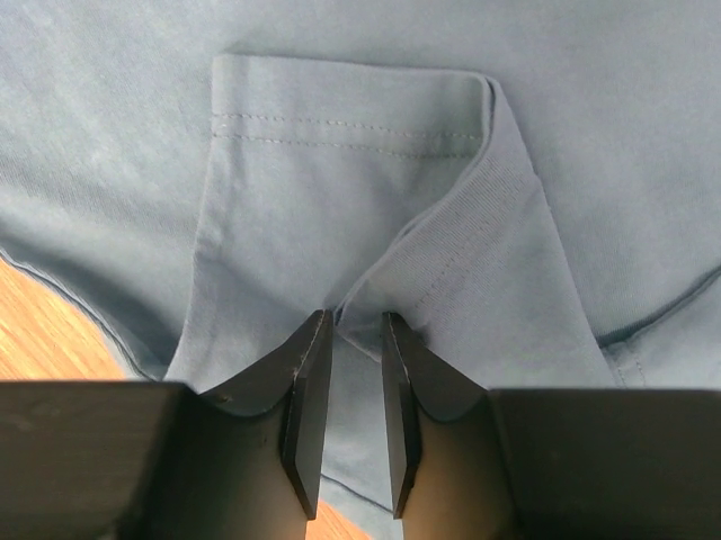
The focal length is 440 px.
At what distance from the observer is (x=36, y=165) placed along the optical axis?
142mm

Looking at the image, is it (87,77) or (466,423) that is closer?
(466,423)

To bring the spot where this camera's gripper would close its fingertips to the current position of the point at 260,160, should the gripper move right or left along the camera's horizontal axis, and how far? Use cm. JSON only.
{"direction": "left", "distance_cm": 2.9}

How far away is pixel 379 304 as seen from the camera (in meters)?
0.142

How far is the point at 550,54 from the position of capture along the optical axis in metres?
0.123

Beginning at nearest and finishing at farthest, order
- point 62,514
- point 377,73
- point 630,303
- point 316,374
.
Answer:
point 62,514, point 316,374, point 377,73, point 630,303

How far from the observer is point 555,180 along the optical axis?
13.5 cm

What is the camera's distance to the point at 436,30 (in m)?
0.122

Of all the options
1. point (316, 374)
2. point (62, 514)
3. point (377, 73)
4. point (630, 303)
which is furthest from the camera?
point (630, 303)

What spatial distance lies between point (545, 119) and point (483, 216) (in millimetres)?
34

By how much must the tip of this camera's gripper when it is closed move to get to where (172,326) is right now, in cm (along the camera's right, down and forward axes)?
(-6.6, 0.3, 0.9)

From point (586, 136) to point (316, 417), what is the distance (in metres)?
0.111

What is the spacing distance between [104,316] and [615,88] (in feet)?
0.590

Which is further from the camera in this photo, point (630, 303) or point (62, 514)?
point (630, 303)

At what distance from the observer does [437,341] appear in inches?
5.74

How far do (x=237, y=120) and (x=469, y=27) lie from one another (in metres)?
0.072

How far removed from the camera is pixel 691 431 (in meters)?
0.032

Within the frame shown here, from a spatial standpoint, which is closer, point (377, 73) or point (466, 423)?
point (466, 423)

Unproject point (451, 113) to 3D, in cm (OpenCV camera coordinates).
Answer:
(2.6, -4.6, 12.9)

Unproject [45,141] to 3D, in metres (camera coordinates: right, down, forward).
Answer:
(-0.101, -0.041, 0.140)

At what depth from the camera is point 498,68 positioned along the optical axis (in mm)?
125

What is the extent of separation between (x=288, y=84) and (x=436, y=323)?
8.6 cm

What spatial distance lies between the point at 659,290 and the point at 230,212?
14.3 centimetres

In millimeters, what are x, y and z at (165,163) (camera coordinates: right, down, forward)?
(-63, -34, 140)

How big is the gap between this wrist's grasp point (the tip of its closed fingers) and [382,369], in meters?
0.020

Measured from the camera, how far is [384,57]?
12.5 cm

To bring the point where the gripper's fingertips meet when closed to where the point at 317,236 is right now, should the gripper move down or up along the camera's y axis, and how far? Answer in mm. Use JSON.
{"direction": "up", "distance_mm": 29}
